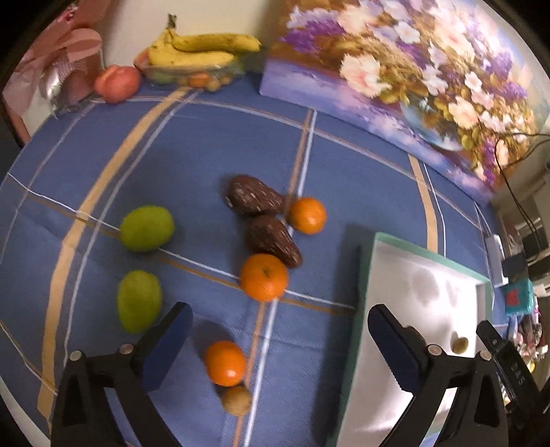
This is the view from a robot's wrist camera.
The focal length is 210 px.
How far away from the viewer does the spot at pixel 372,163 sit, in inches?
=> Looks like 10.6 in.
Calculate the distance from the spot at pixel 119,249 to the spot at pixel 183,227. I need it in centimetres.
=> Somewhere around 7.0 cm.
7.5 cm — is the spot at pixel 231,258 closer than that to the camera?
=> No.
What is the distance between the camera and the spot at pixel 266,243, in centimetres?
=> Roughly 17.0 cm from the viewpoint.
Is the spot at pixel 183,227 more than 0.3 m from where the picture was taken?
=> No.
